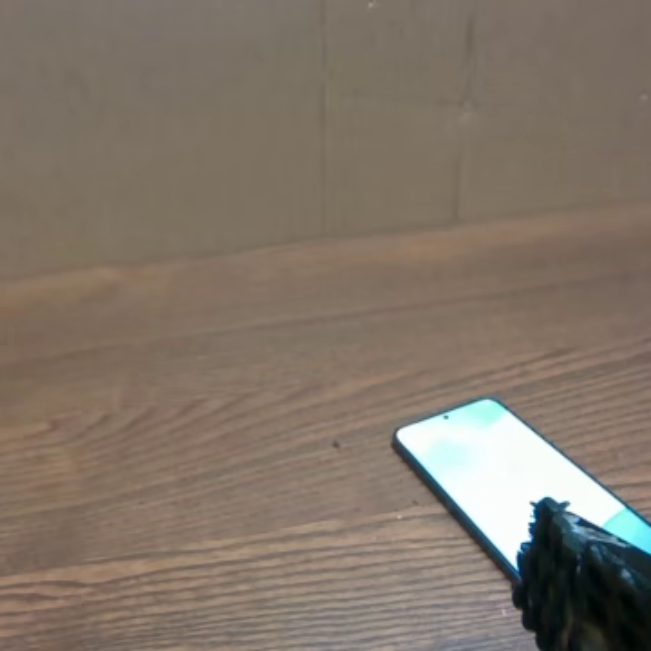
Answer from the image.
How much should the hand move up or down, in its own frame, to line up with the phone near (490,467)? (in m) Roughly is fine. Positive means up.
-0.14
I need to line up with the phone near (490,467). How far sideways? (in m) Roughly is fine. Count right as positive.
0.13
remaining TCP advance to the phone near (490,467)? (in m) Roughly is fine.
0.18
